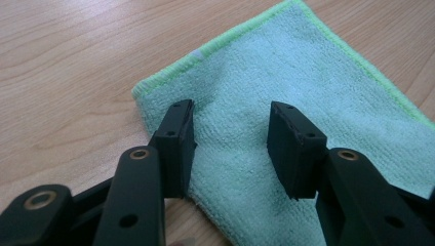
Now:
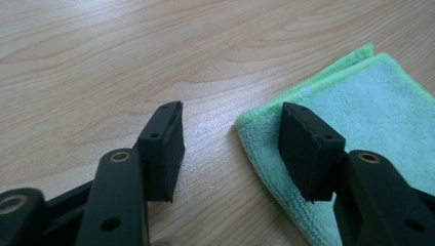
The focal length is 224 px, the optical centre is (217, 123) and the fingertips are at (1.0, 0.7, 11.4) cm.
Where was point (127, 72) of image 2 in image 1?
[95, 73]
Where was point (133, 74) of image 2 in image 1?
[101, 75]
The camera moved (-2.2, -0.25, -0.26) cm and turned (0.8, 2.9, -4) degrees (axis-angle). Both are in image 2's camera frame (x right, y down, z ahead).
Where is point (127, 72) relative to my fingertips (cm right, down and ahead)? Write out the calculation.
Same point in image 1: (95, 73)
Lens distortion: small
Without the rotation = (95, 73) rotated by (-0.8, -2.9, 4) degrees = (84, 66)
Shift in x = 84 - 127 = -43 px
Pixels from centre = 84 - 217 = -133 px
Depth = (focal length * move right - pixels from centre * move ahead) / shift = (224 * (-2.2) - (-133) * (-0.26)) / (-43) = (-492.8 - 34.58) / (-43) = -527.38 / (-43) = 12.3 cm
Right of the camera = (x - centre x) * depth / focal length = (127 - 217) * 12.3 / 224 = -4.9 cm
Down from the camera = (y - centre y) * depth / focal length = (72 - 123) * 12.3 / 224 = -2.8 cm
Offset = (right, down, depth) - fingertips = (-4.9, -2.8, 12.3) - (1.0, 0.7, 11.4) = (-5.9, -3.5, 0.9) cm
If I closed now, would that point be between the fingertips? no
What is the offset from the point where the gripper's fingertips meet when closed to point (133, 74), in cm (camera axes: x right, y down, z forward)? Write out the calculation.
Same point in image 1: (101, 75)
Lens distortion: small
Without the rotation = (101, 75) rotated by (-0.8, -2.9, 4) degrees = (90, 68)
Shift in x = 90 - 133 = -43 px
Pixels from centre = 90 - 217 = -127 px
Depth = (focal length * move right - pixels from centre * move ahead) / shift = (224 * (-2.2) - (-127) * (-0.26)) / (-43) = (-492.8 - 33.02) / (-43) = -525.82 / (-43) = 12.2 cm
Right of the camera = (x - centre x) * depth / focal length = (133 - 217) * 12.2 / 224 = -4.6 cm
Down from the camera = (y - centre y) * depth / focal length = (74 - 123) * 12.2 / 224 = -2.7 cm
Offset = (right, down, depth) - fingertips = (-4.6, -2.7, 12.2) - (1.0, 0.7, 11.4) = (-5.6, -3.4, 0.8) cm
If I closed now, would that point be between the fingertips? no
